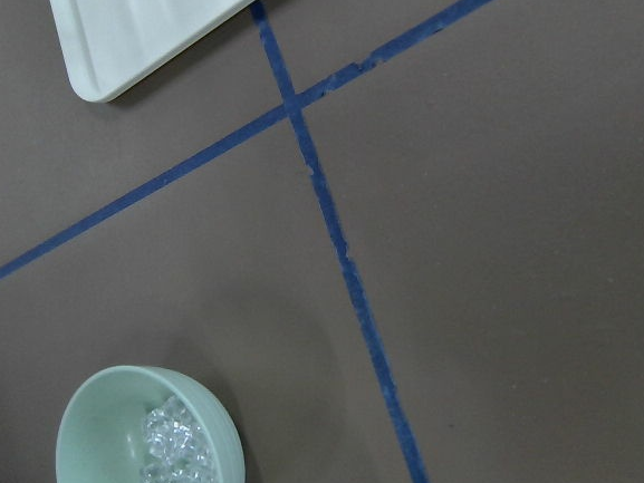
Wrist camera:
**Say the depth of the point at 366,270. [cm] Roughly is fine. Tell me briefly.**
31 cm.

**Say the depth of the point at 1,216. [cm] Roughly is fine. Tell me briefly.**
46 cm.

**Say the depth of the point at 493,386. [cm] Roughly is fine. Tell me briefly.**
28 cm.

